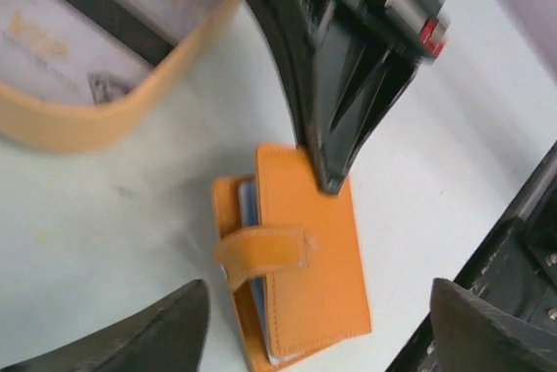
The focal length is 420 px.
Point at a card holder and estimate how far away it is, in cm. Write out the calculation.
Position in the image: (296, 251)
Edge pixels: (270, 145), (302, 358)
Apparent size = sqrt((302 - 270)^2 + (358 - 145)^2) = 215 px
Actual size: about 10.5 cm
Depth = focal length * actual size / apparent size = 420 * 10.5 / 215 = 20.5 cm
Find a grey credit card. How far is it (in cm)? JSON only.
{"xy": [247, 192], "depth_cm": 20.8}
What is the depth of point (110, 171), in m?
0.21
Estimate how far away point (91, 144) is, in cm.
19.4
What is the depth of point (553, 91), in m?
0.59
